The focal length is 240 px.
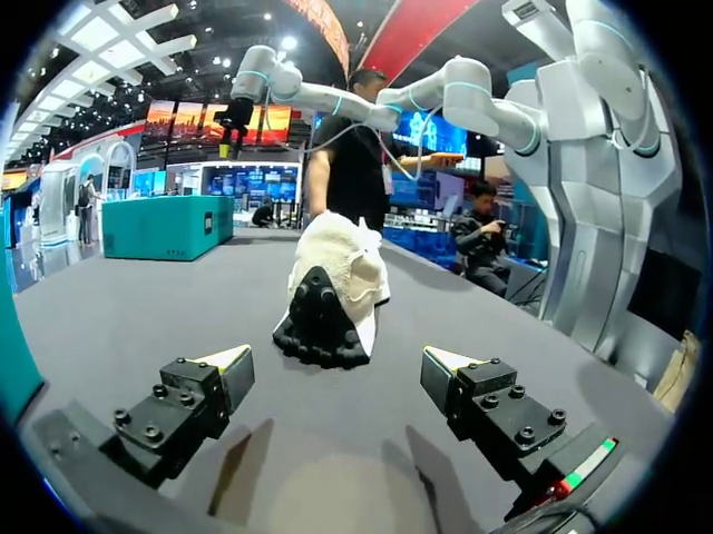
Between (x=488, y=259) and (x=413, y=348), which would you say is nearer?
(x=413, y=348)

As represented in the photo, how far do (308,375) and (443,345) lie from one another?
0.477 ft

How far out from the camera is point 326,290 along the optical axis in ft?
0.541

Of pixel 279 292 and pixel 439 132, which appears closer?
pixel 279 292

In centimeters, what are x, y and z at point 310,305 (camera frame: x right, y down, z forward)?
(-2.9, 2.8, 16.9)

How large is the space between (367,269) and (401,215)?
8.811 ft

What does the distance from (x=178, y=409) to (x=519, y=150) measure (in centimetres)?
78.2

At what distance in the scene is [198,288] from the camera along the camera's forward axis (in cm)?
30.1

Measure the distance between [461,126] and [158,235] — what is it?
0.743m

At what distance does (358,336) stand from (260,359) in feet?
0.285

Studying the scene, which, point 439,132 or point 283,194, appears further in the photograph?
point 283,194

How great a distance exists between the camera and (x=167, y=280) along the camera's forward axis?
30.5 cm

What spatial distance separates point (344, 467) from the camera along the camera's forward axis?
0.306ft

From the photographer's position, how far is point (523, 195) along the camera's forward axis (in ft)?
5.819

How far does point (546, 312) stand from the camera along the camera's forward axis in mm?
537

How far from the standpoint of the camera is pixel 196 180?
15.188 feet

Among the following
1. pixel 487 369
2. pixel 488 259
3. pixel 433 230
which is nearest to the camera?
pixel 487 369

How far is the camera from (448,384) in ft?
0.258

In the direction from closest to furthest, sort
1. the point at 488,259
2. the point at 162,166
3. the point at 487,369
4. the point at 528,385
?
the point at 487,369
the point at 528,385
the point at 488,259
the point at 162,166

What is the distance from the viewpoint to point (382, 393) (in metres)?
0.158

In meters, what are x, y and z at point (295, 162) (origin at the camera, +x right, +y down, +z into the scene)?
(-1.324, -2.557, 5.316)

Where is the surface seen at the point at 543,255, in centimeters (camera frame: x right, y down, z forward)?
(173.6, -10.2, 158.9)

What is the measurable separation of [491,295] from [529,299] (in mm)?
801
